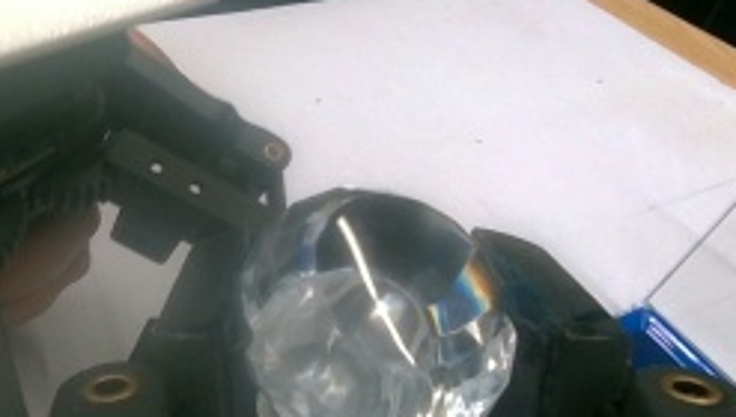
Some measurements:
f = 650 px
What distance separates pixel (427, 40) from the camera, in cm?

46 centimetres

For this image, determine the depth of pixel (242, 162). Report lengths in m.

0.16 metres

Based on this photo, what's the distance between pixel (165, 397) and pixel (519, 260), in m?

0.05 metres

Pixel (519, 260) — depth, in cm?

9 centimetres

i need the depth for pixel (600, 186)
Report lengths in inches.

14 inches

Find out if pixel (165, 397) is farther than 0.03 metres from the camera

Yes

